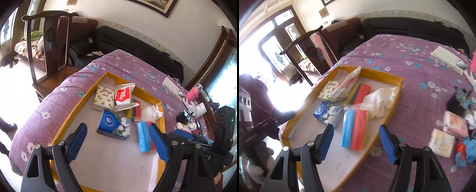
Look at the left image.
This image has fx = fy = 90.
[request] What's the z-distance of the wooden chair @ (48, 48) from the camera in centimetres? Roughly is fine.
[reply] That's 43 cm.
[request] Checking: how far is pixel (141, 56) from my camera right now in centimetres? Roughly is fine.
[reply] Estimated at 135 cm.
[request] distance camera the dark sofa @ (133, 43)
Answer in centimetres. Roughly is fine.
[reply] 131 cm, roughly.
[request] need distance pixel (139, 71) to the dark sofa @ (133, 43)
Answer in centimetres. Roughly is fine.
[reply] That's roughly 110 cm.
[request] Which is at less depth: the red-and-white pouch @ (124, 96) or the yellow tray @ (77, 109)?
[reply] It looks like the yellow tray is nearer.
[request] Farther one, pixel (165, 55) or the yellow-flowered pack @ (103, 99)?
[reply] Pixel (165, 55) lies farther out.
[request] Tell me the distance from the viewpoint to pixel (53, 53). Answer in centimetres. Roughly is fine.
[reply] 49 cm, roughly.
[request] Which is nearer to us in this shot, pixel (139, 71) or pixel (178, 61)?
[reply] Pixel (139, 71).
